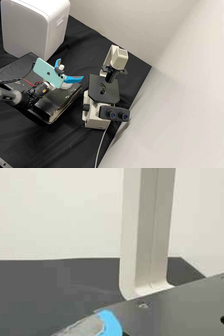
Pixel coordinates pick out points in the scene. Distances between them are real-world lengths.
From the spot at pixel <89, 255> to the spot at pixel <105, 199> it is 18 centimetres.
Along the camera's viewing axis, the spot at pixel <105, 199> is 110 centimetres out.
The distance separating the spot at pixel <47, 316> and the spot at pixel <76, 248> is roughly 41 centimetres.
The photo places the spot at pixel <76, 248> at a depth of 115 centimetres.
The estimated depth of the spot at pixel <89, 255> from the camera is 116 centimetres.
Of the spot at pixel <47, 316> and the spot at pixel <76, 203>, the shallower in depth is the spot at pixel <47, 316>.
